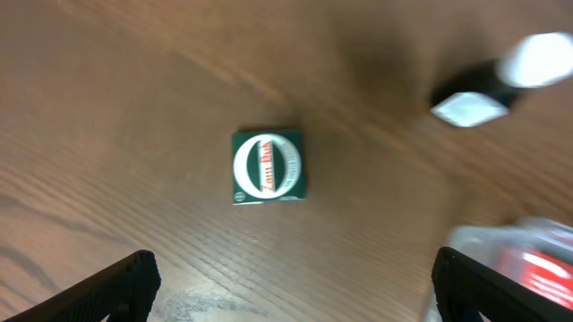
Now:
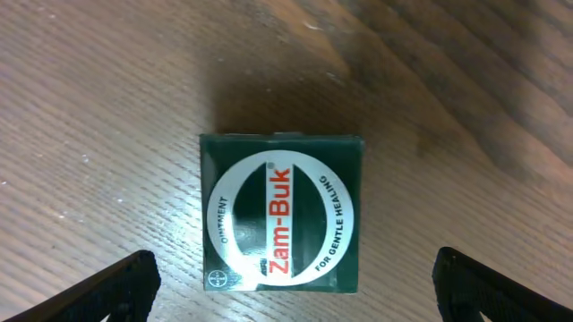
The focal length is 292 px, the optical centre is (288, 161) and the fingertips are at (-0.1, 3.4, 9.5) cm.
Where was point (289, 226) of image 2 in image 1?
[271, 166]
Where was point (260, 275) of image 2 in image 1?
[259, 193]
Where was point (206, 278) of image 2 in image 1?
[234, 197]
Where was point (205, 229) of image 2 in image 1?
[233, 172]
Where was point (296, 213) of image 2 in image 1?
[274, 160]
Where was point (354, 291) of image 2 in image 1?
[305, 197]
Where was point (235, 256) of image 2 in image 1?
[247, 184]
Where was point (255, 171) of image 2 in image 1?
[254, 144]
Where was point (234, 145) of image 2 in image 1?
[245, 135]
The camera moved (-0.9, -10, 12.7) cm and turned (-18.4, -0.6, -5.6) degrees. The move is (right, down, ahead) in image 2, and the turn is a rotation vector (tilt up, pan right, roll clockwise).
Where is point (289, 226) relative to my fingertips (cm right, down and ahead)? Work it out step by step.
Same point in image 1: (271, 166)
Lens distortion: small
With the camera's turn undone = (271, 166) rotated by (18.4, 0.6, 5.6) degrees = (278, 68)
Shift in y = 68 − 226 = -158 px
Pixels from centre = 68 − 161 = -93 px
Depth = (focal length × move down − pixels from centre × move ahead) ÷ shift = (292 × (-10) − (-93) × 12.7) ÷ (-158) = (-2920 − (-1181.1)) ÷ (-158) = -1738.9 ÷ (-158) = 11.0 cm
Right of the camera = (x − centre x) × depth ÷ focal length = (289 − 288) × 11.0 ÷ 292 = 0.0 cm
Down from the camera = (y − centre y) × depth ÷ focal length = (226 − 161) × 11.0 ÷ 292 = 2.4 cm
Offset = (right, down, depth) − fingertips = (0.0, 2.4, 11.0) − (-0.1, 3.4, 9.5) = (0.1, -1.0, 1.5) cm
Between the fingers? no
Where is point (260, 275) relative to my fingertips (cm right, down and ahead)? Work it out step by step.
Same point in image 1: (259, 193)
Lens distortion: small
With the camera's turn undone = (259, 193) rotated by (18.4, 0.6, 5.6) degrees = (263, 95)
Shift in y = 95 − 275 = -180 px
Pixels from centre = 95 − 161 = -66 px
Depth = (focal length × move down − pixels from centre × move ahead) ÷ shift = (292 × (-10) − (-66) × 12.7) ÷ (-180) = (-2920 − (-838.2)) ÷ (-180) = -2081.8 ÷ (-180) = 11.6 cm
Right of the camera = (x − centre x) × depth ÷ focal length = (260 − 288) × 11.6 ÷ 292 = -1.1 cm
Down from the camera = (y − centre y) × depth ÷ focal length = (275 − 161) × 11.6 ÷ 292 = 4.5 cm
Offset = (right, down, depth) − fingertips = (-1.1, 4.5, 11.6) − (-0.1, 3.4, 9.5) = (-1.0, 1.1, 2.1) cm
Between the fingers? no
